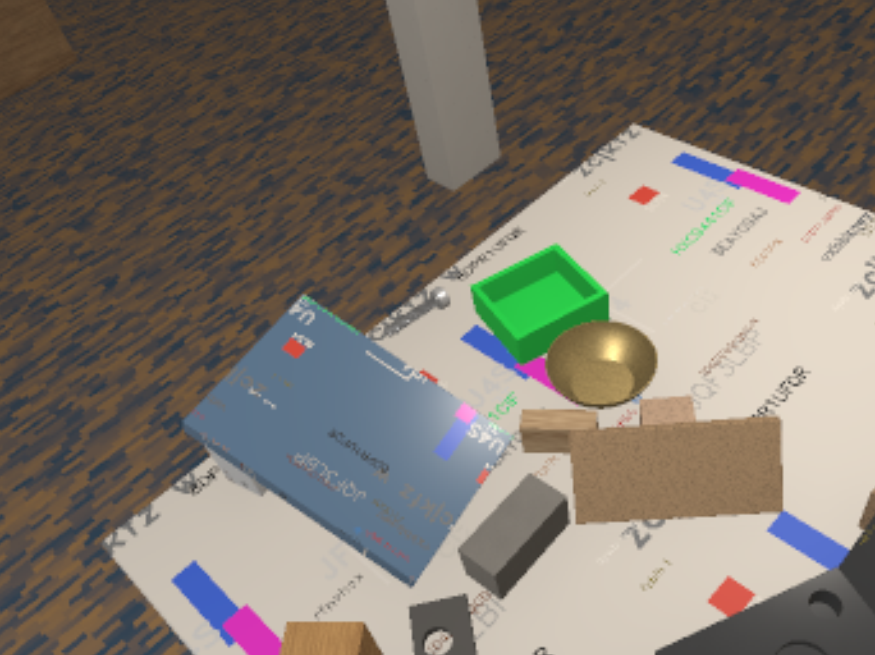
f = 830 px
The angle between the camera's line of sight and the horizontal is 44 degrees.
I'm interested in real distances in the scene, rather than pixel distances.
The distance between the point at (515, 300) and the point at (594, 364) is 119 mm.
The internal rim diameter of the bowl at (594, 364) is 98 mm.
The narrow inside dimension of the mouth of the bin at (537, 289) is 79 mm.
